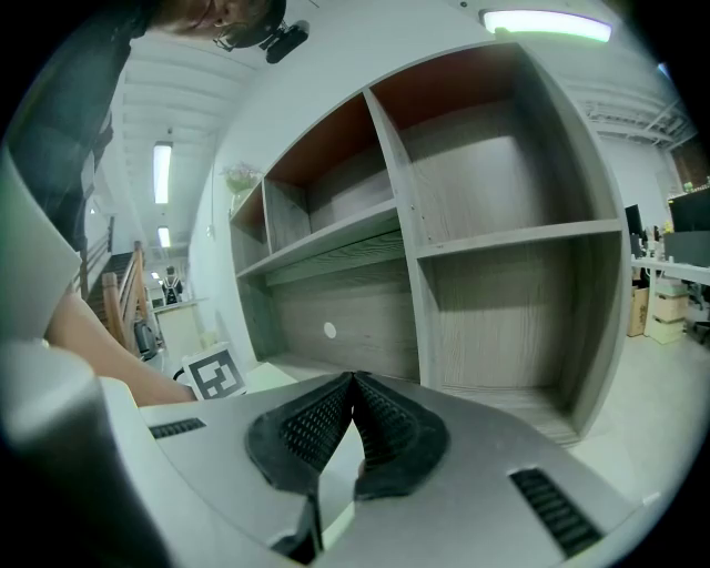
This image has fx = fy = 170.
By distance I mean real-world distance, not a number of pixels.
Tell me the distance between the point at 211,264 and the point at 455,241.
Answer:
roughly 1.974 meters
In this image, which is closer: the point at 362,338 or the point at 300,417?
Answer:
the point at 300,417
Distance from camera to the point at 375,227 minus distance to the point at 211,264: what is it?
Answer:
roughly -1.082 meters
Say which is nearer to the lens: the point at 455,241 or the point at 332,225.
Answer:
the point at 455,241
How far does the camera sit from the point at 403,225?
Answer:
roughly 0.189 meters
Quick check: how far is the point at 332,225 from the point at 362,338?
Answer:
roughly 0.292 meters
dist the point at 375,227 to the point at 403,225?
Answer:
roughly 0.093 meters
